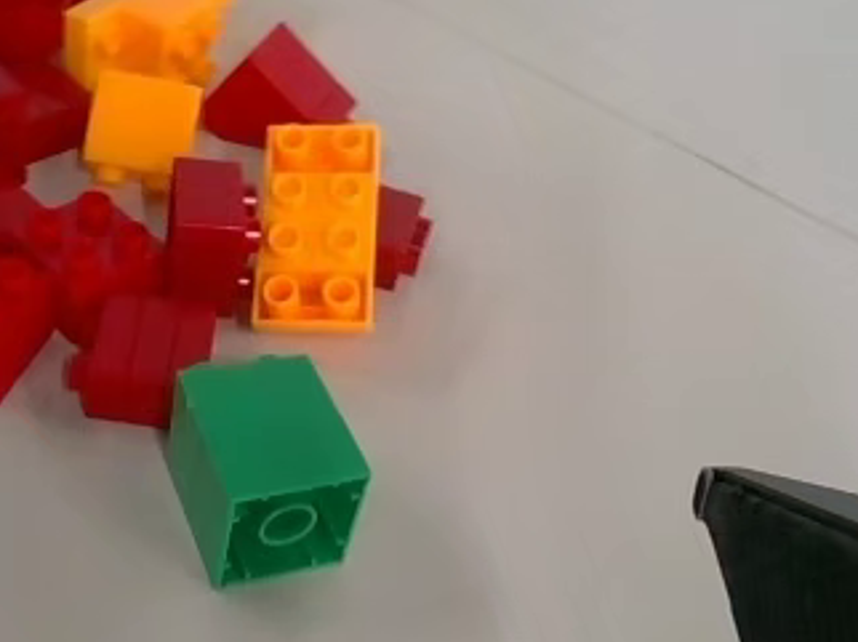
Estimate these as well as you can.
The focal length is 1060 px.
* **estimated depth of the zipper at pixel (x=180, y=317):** zipper not visible
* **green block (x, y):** (x=267, y=470)
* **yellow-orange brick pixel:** (x=323, y=222)
